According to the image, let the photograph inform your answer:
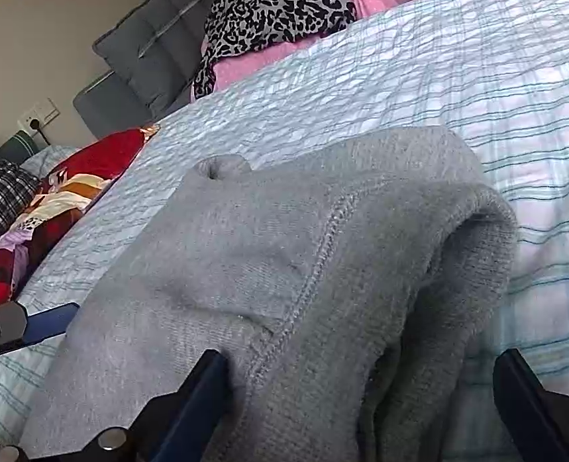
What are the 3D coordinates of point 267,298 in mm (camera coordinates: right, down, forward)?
(-5, 20, 123)

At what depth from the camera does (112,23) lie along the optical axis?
1686mm

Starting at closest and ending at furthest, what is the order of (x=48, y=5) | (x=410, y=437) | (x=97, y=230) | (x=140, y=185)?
(x=410, y=437), (x=97, y=230), (x=140, y=185), (x=48, y=5)

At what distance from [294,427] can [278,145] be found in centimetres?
39.8

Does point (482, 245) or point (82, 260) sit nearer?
point (482, 245)

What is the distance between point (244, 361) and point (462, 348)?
6.3 cm

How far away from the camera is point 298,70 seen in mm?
683

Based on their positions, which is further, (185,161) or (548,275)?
(185,161)

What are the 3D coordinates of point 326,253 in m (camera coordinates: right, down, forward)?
(0.012, 0.006, 0.118)

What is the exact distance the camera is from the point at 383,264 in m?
0.11

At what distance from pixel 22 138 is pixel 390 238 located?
4.758 ft

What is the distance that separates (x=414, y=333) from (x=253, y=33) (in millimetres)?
1189

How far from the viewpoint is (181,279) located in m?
0.17

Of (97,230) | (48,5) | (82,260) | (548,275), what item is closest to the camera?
(548,275)

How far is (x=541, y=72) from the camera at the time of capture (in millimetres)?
269

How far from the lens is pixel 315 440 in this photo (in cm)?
8.6

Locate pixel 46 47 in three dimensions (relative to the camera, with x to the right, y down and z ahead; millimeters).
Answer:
(-1025, -752, 1365)

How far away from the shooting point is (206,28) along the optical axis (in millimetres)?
1629

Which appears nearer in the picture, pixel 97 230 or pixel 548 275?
pixel 548 275

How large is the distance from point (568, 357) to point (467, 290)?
1.53 inches

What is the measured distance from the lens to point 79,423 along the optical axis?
0.485ft

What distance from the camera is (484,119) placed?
0.26m

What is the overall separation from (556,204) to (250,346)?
0.509 ft
